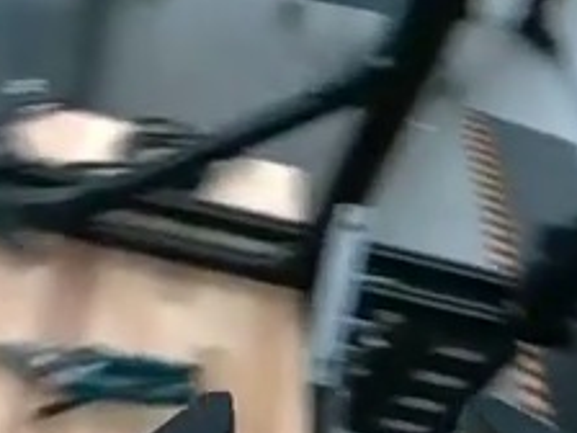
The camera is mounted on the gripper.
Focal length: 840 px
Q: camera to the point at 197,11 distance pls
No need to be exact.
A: around 287 centimeters
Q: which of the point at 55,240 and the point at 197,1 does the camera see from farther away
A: the point at 197,1
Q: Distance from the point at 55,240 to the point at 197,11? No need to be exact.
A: around 225 centimeters
